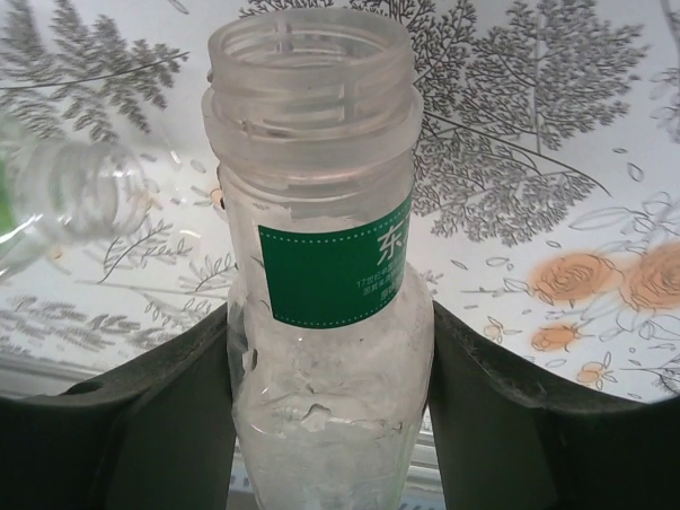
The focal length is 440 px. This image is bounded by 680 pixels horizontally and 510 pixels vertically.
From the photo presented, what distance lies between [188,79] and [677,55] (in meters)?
0.147

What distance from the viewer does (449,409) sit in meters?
0.104

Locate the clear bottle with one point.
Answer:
[312, 163]

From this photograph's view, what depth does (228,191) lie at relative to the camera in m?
0.090

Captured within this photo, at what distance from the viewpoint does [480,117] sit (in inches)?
5.63

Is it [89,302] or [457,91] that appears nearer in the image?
[457,91]

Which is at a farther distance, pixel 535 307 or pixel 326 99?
pixel 535 307

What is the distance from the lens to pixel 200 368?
0.092m

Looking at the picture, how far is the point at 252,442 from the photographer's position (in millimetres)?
122

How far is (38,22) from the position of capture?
0.133 metres

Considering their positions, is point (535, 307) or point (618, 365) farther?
point (618, 365)

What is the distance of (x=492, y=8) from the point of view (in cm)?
12.3

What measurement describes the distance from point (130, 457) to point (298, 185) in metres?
0.051

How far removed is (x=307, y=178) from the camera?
0.082 m

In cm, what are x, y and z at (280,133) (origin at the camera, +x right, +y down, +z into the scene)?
(-1.1, -2.2, 8.0)

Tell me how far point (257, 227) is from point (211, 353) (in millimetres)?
33

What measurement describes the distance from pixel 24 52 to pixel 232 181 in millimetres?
107

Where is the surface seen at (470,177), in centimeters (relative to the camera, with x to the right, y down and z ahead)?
(4.7, -2.8, 15.7)
